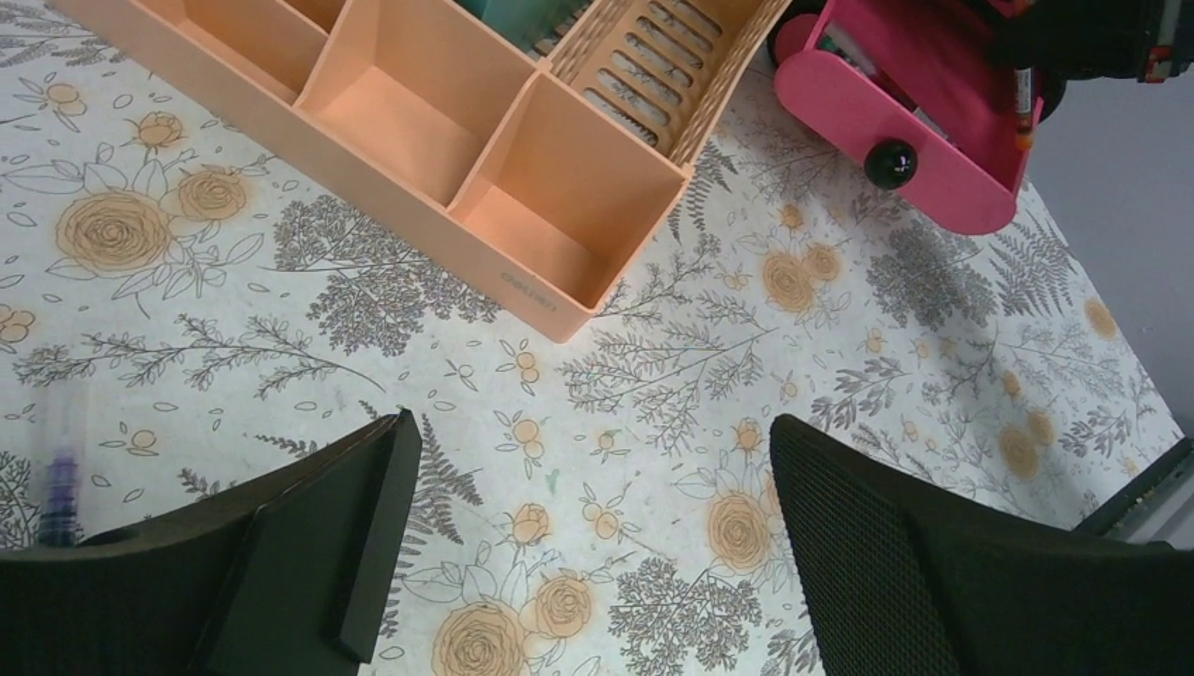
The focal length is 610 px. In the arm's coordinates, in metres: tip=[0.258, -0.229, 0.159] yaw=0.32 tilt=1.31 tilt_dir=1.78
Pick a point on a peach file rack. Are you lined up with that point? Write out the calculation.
Peach file rack: pixel (516, 158)
Going straight down, the gripper lands at: (464, 506)
Gap right in the picture: about 0.003 m
Gap up in the picture: about 0.172 m
Picture right, in the arm's axes = (cos(yaw), sin(yaw)) = (cos(0.32), sin(0.32)) = (0.949, 0.315)
Picture up, in the arm's axes = (-sin(yaw), cos(yaw)) = (-0.315, 0.949)
Move = gap right * picture right + gap up * picture up = 0.003 * (0.949, 0.315) + 0.172 * (-0.315, 0.949) = (-0.051, 0.164) m
Target = tip + move = (0.258, -0.229) + (-0.051, 0.164) = (0.207, -0.065) m
Length of the move = sqrt((-0.051)^2 + 0.164^2) = 0.172 m
Lined up (within 0.02 m)? 0.172 >= 0.02, so no
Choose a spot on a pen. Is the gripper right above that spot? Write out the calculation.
Pen: pixel (1025, 102)
Going straight down, the gripper lands at: (464, 506)
Gap right in the picture: about 0.326 m
Gap up in the picture: about 0.269 m
Picture right, in the arm's axes = (cos(yaw), sin(yaw)) = (cos(0.32), sin(0.32)) = (0.949, 0.315)
Picture up, in the arm's axes = (-sin(yaw), cos(yaw)) = (-0.315, 0.949)
Move = gap right * picture right + gap up * picture up = 0.326 * (0.949, 0.315) + 0.269 * (-0.315, 0.949) = (0.225, 0.358) m
Target = tip + move = (0.258, -0.229) + (0.225, 0.358) = (0.483, 0.129) m
Length of the move = sqrt(0.225^2 + 0.358^2) = 0.423 m
Lined up (within 0.02 m)? 0.423 >= 0.02, so no
